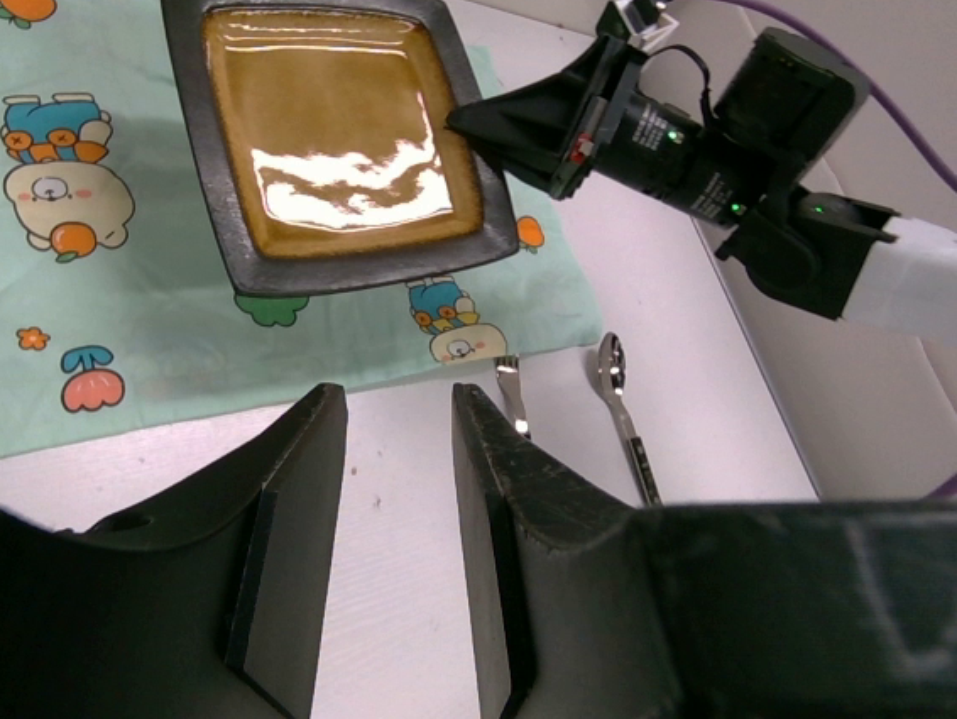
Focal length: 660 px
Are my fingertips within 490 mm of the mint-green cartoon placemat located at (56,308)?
Yes.
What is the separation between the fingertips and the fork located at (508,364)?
Approximately 416 mm.
